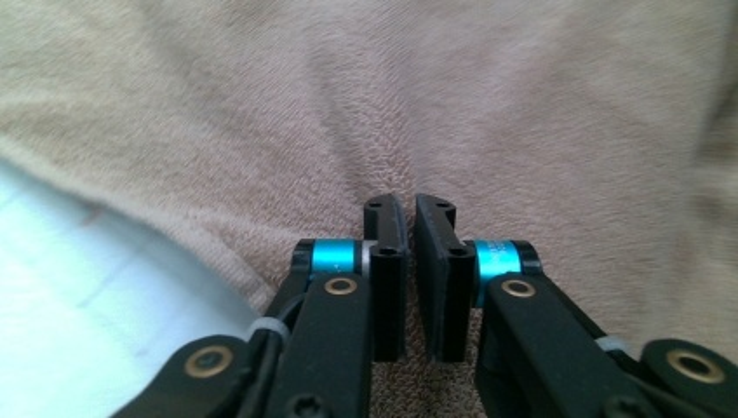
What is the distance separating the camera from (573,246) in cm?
11.0

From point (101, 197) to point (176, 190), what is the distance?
34 millimetres

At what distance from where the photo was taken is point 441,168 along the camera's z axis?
4.91 inches

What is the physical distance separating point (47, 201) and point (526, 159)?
0.16 m

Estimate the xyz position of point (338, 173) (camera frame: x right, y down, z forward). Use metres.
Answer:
(-0.009, -0.011, 0.114)

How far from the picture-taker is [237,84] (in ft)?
0.44

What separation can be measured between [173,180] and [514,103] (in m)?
0.13

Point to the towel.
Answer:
(436, 105)

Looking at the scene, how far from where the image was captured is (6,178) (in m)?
0.12

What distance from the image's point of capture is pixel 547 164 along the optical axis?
131 mm

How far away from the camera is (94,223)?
11.8cm

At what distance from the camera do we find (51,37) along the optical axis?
0.15 m

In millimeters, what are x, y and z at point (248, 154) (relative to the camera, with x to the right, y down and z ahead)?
(-37, -17, 116)

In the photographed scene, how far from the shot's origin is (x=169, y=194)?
0.11 m

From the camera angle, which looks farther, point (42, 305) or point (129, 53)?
point (129, 53)

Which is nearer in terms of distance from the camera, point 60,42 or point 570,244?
point 570,244

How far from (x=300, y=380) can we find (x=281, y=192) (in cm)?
6.7
